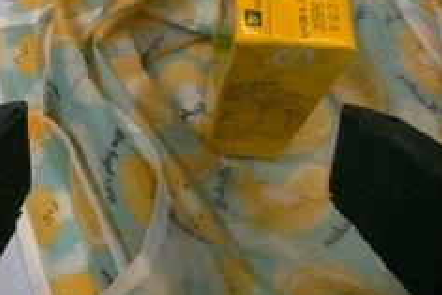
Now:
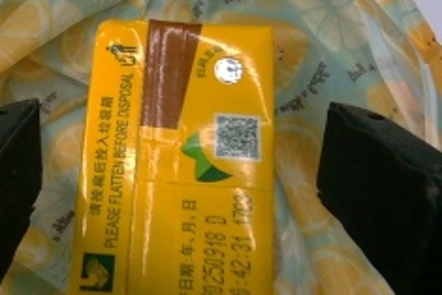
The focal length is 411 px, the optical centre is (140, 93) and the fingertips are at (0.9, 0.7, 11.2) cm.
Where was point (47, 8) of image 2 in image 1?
out of view
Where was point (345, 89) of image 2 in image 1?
[381, 28]
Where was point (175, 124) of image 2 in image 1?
out of view
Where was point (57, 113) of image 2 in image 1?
[162, 52]
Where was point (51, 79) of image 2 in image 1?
[159, 28]
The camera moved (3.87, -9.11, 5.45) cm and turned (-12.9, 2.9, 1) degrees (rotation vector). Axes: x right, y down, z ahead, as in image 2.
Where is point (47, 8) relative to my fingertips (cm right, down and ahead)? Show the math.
In image 1: out of view, so can't triangulate
Estimated depth ≈ 15.4 cm
Right of the camera = (x - centre x) * depth / focal length = (47 - 140) * 15.4 / 411 = -3.5 cm
Down from the camera = (y - centre y) * depth / focal length = (8 - 93) * 15.4 / 411 = -3.2 cm
From the fingertips = (right, down, depth) - fingertips = (-3.5, -3.2, 15.4) - (0.9, 0.7, 11.2) = (-4.4, -3.9, 4.2) cm
Between the fingers? no
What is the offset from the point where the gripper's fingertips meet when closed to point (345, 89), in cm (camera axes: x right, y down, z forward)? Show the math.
In image 1: (381, 28)
Lens distortion: small
Corrected for the turn = (381, 28) rotated by (12.9, -2.9, -1) degrees = (366, -73)
Shift in y = -73 - 89 = -162 px
Pixels from centre = -73 - 93 = -166 px
Depth = (focal length * move down - pixels from centre * move ahead) / shift = (411 * (-9.11) - (-166) * 5.45) / (-162) = (-3744.21 - (-904.7)) / (-162) = -2839.51 / (-162) = 17.5 cm
Right of the camera = (x - centre x) * depth / focal length = (345 - 140) * 17.5 / 411 = 8.7 cm
Down from the camera = (y - centre y) * depth / focal length = (89 - 93) * 17.5 / 411 = -0.2 cm
From the fingertips = (right, down, depth) - fingertips = (8.7, -0.2, 17.5) - (0.9, 0.7, 11.2) = (7.8, -0.9, 6.3) cm
Between the fingers? no
